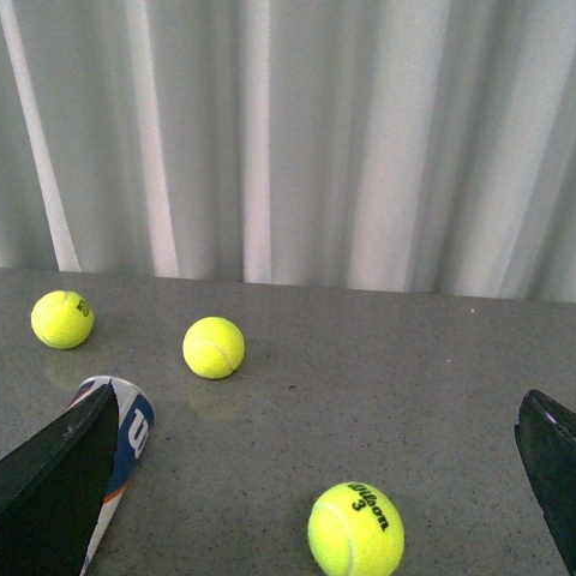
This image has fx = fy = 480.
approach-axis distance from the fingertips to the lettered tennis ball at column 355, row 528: 115 mm
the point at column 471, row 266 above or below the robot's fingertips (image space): Above
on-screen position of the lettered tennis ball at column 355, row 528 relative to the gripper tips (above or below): Below
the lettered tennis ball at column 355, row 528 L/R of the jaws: Right
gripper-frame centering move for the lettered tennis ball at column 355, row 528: Right by 46 mm, down by 217 mm
